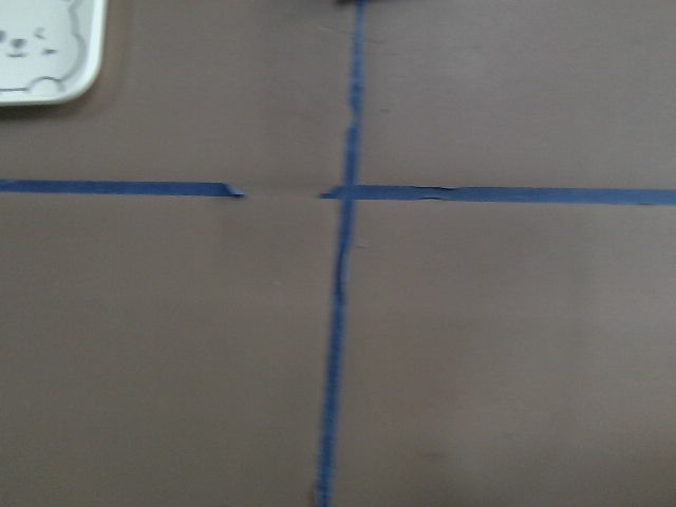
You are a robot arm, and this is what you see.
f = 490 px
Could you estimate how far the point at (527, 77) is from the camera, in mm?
roughly 326 millimeters

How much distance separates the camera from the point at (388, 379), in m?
roughly 0.322 meters

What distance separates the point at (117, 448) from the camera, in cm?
roughly 34.3 centimeters

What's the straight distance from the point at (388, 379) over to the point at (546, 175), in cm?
roughly 16.9 centimeters

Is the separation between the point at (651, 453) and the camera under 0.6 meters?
yes

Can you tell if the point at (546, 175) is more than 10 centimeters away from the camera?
yes

